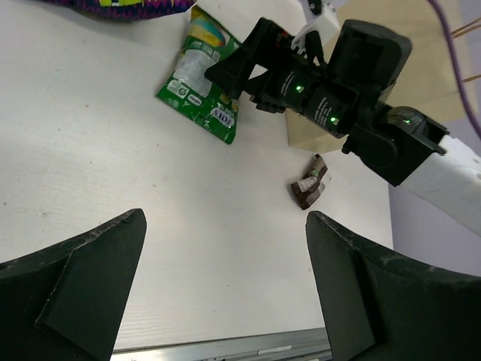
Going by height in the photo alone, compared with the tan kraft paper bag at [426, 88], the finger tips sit lower.
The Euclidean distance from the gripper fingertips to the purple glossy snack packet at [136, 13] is 313 millimetres.
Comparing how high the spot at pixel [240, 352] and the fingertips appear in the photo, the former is lower.
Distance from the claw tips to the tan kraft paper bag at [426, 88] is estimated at 382 millimetres.
